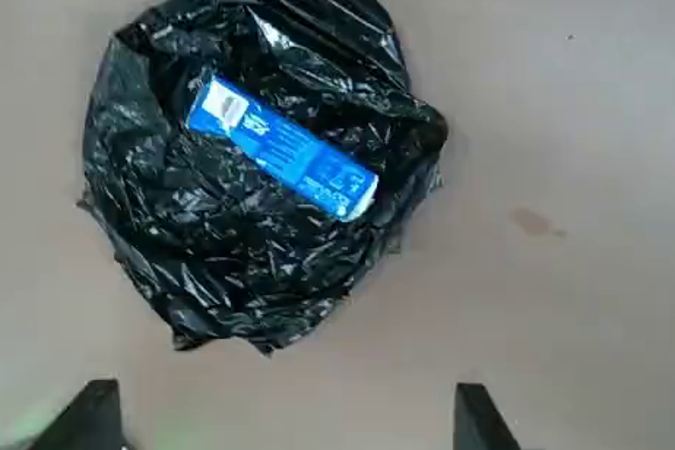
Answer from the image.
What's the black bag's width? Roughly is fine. 331 millimetres.
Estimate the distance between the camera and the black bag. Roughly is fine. 606 millimetres.
